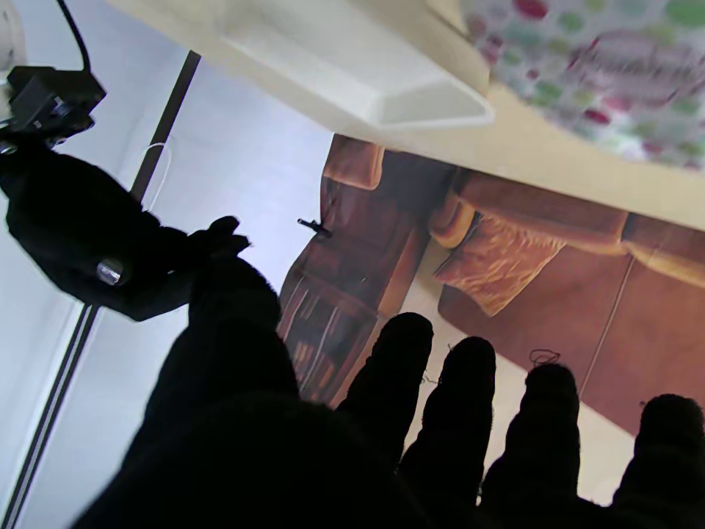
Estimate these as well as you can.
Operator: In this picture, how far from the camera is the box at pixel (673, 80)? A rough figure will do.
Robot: approx. 0.12 meters
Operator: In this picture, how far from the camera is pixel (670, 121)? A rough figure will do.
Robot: approx. 0.13 meters
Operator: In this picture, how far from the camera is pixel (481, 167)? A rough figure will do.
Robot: approx. 0.70 meters
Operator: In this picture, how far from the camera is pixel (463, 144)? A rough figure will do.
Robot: approx. 0.60 meters
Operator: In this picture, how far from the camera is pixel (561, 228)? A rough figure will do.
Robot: approx. 0.76 meters
